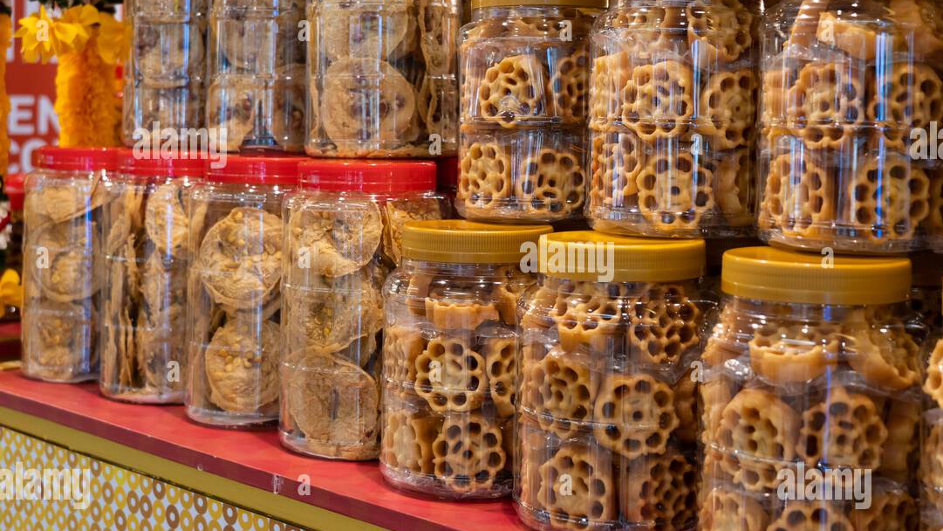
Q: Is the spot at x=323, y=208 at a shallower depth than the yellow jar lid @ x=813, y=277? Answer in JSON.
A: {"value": false}
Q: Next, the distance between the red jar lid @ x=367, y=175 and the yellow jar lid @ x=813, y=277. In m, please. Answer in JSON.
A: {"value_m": 0.40}
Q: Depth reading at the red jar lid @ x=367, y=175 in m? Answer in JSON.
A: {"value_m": 1.33}
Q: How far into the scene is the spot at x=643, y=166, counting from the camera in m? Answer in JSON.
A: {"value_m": 1.18}
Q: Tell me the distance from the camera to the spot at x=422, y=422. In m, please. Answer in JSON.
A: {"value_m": 1.23}
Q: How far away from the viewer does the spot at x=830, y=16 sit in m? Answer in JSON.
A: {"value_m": 1.09}
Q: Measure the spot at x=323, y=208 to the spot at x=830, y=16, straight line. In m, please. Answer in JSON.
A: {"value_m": 0.41}
